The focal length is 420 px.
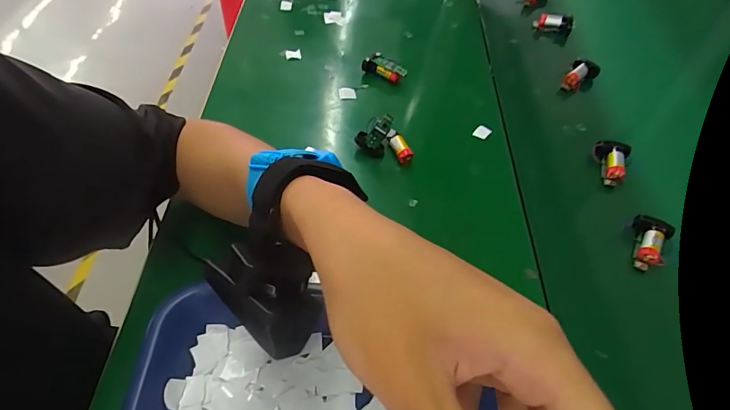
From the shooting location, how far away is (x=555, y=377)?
12.5 cm

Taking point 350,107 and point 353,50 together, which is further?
point 353,50

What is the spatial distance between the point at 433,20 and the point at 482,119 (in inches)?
8.04

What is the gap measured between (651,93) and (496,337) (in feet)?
2.84

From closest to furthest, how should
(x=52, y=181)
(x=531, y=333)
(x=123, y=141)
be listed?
(x=531, y=333) → (x=52, y=181) → (x=123, y=141)

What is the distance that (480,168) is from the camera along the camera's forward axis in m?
0.46

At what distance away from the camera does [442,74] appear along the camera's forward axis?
541mm

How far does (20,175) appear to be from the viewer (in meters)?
0.22

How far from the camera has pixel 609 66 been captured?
0.80 metres

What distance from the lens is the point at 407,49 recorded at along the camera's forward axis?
1.870ft

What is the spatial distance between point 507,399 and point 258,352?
20.1 centimetres

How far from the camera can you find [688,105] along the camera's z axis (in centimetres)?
77.9

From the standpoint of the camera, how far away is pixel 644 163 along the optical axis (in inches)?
34.08

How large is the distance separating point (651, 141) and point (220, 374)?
89.7 cm

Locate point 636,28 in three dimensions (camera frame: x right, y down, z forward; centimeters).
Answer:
(48.4, -31.6, 75.0)

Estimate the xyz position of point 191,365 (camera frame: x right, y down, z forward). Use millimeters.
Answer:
(-125, 116, 304)

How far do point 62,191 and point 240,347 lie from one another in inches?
6.14

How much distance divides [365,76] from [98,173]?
13.61 inches

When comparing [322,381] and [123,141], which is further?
[322,381]

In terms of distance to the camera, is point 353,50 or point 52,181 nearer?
point 52,181

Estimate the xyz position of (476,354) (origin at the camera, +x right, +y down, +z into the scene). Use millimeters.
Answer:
(36, 48, 134)

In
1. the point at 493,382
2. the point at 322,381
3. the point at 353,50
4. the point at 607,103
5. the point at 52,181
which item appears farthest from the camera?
the point at 607,103

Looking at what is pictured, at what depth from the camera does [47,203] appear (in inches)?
9.20
